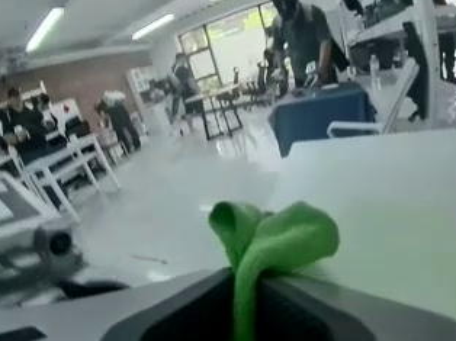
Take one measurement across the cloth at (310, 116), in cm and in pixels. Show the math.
True size ≈ 70.2 cm
Edge pixels: (273, 131), (366, 94)
Apparent size = √((366 - 273)² + (131 - 94)²) = 100 px
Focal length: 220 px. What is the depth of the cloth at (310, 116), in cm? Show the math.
Depth = focal length · true size / apparent size = 220 · 70.2 / 100 = 154.4 cm
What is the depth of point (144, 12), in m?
3.761
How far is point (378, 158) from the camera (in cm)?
34.8
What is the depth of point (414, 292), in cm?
14.4
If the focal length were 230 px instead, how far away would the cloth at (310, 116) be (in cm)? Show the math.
Depth = focal length · true size / apparent size = 230 · 70.2 / 100 = 161.5 cm
